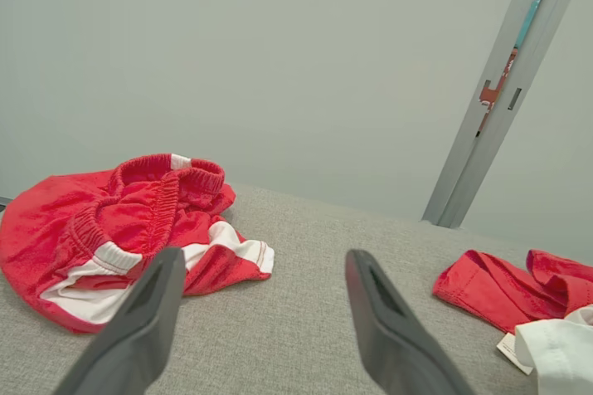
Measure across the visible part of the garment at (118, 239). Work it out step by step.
Actual size: about 17.8 cm
Opposite edges: (4, 275), (229, 205)
Size in the image = sqrt((229 - 4)^2 + (275 - 205)^2) = 236 px
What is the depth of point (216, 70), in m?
0.690
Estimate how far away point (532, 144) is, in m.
0.663
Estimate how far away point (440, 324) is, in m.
0.293
